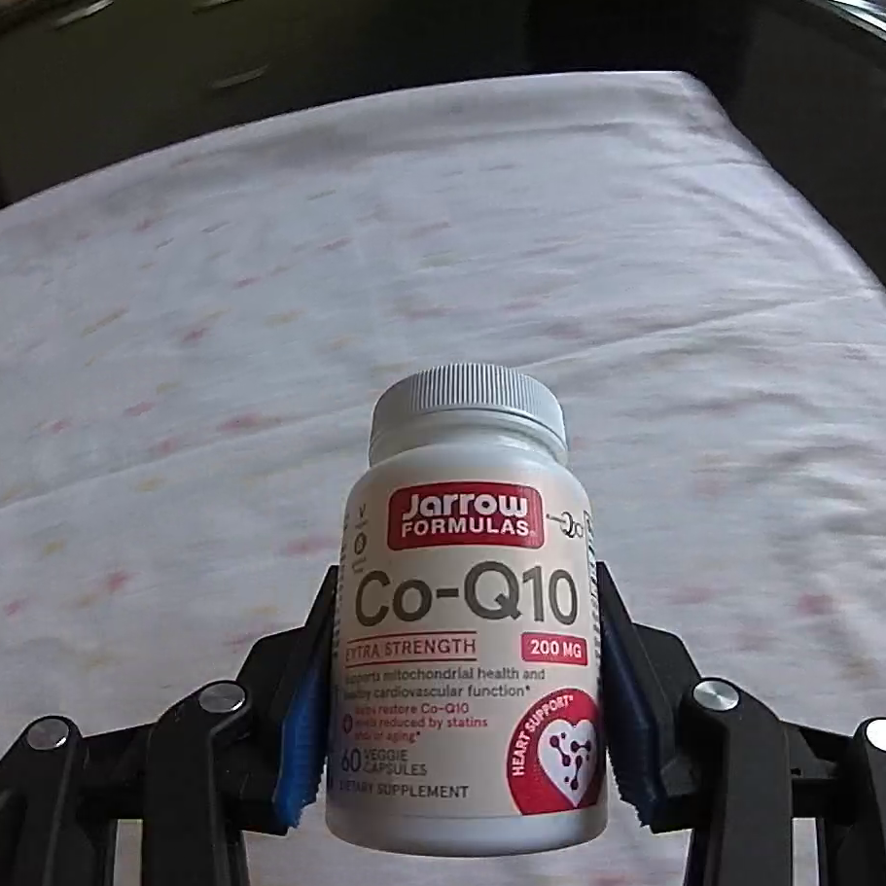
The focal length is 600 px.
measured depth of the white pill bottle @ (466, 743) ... 7.4 cm.
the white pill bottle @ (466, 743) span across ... 4.3 cm.
